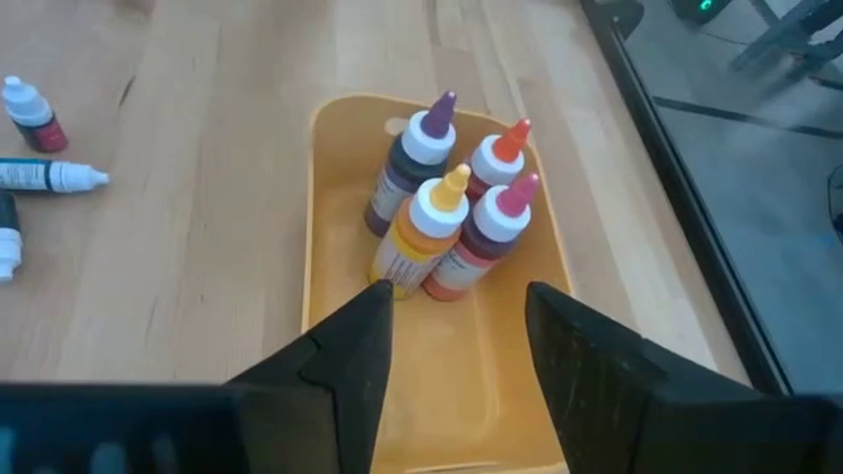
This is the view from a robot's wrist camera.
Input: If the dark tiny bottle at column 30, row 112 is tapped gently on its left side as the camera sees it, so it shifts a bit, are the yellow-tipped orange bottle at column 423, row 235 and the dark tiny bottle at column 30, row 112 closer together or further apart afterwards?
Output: closer together
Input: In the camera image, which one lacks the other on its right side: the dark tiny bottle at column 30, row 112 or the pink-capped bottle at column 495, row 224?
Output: the pink-capped bottle
